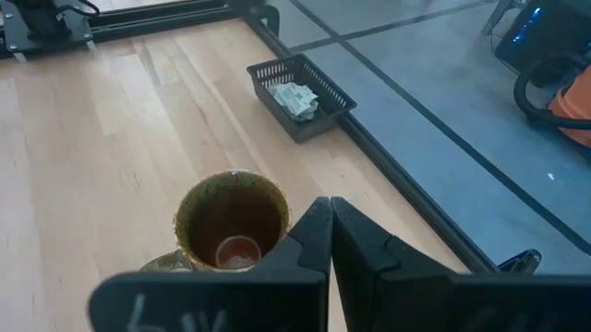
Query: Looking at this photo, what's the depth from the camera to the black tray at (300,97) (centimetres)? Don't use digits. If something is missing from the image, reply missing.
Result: Forty-seven centimetres
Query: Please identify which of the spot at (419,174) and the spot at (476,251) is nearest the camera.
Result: The spot at (476,251)
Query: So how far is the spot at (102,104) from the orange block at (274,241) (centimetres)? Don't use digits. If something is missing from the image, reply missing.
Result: missing
